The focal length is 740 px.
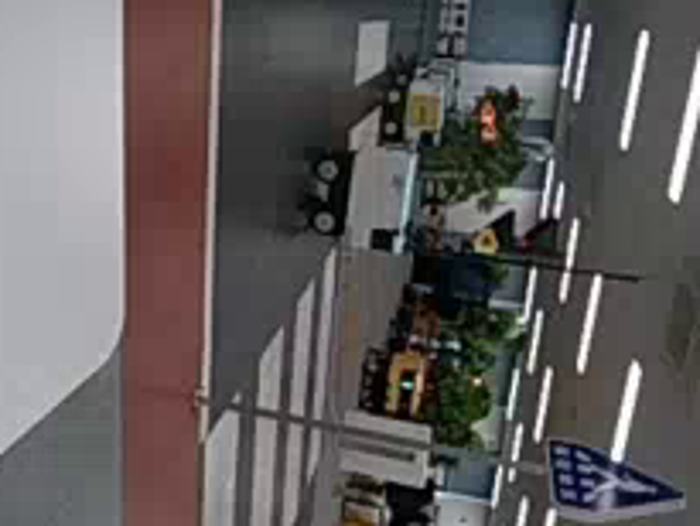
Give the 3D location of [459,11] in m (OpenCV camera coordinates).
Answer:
(2.090, -4.917, 14.667)

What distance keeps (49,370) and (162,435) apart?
8.793 feet

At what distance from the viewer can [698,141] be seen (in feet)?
19.48

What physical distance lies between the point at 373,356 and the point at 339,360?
1.91 m

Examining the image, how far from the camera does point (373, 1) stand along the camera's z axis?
720.3 centimetres

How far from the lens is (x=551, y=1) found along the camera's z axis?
14468 millimetres

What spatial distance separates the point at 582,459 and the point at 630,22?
285.77 inches

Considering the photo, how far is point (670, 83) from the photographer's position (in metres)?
6.90

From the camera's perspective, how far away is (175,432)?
10.610ft

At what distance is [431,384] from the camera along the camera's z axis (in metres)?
11.03

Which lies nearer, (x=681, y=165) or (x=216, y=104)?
(x=216, y=104)

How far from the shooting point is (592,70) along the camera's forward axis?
11570 mm

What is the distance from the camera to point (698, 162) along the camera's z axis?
5873 mm

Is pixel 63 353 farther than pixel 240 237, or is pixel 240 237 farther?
pixel 240 237

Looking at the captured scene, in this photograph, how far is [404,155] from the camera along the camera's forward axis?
5202mm

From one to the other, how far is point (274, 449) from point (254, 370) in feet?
3.58

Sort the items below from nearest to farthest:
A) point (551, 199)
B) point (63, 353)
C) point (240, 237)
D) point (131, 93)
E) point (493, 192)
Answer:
point (63, 353)
point (131, 93)
point (240, 237)
point (493, 192)
point (551, 199)

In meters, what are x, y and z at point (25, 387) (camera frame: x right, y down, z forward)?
(-0.215, 0.083, 0.470)

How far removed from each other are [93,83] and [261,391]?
434.4 centimetres

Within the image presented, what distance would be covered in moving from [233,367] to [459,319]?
10807 mm

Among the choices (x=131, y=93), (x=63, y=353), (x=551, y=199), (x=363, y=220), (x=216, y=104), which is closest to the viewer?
(x=63, y=353)

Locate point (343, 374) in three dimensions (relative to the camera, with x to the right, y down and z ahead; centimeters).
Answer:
(-10.3, 119.0, 813.4)

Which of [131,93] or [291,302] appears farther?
[291,302]
